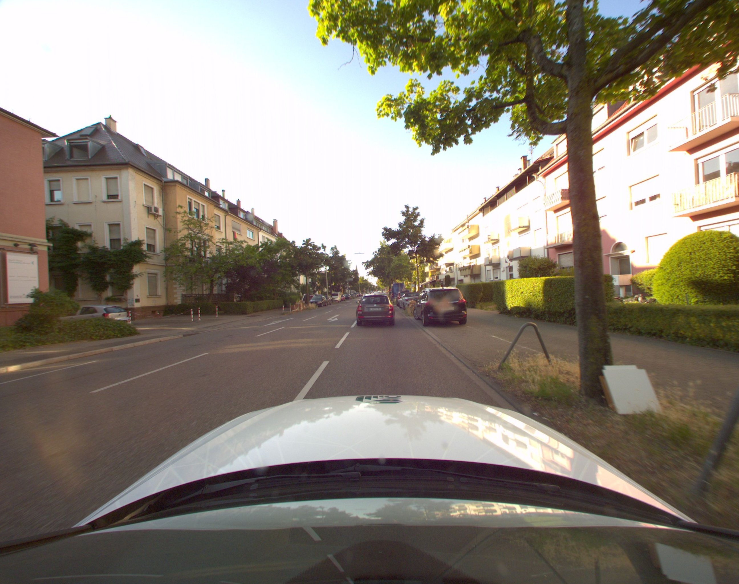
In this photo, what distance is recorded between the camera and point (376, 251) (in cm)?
5261

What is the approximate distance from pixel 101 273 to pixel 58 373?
2066 centimetres

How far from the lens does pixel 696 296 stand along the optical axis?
395 inches

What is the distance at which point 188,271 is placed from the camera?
2259cm

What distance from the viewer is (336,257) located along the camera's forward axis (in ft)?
153

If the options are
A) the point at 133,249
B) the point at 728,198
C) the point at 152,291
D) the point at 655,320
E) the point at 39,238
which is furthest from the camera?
the point at 152,291

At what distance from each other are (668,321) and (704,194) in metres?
9.23

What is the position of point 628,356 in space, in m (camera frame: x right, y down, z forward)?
(5.00, 1.28, 5.44)

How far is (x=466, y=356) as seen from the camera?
20.5 feet

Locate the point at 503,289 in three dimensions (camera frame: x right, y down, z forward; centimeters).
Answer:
(650, -4, 1392)

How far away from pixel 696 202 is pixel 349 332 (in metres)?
15.3

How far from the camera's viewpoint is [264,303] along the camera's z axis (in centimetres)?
2713

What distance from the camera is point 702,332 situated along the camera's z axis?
6034 mm

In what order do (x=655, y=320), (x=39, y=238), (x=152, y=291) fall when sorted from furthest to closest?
(x=152, y=291) → (x=39, y=238) → (x=655, y=320)

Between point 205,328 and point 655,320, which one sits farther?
point 205,328

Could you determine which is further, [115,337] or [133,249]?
[133,249]

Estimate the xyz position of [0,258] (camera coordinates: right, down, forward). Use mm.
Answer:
(-18753, -1591, 13855)

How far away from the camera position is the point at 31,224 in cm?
1516

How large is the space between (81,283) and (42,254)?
7137 mm

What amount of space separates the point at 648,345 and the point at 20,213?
27016 millimetres

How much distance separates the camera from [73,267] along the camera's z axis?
21053mm

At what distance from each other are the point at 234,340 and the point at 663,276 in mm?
16489
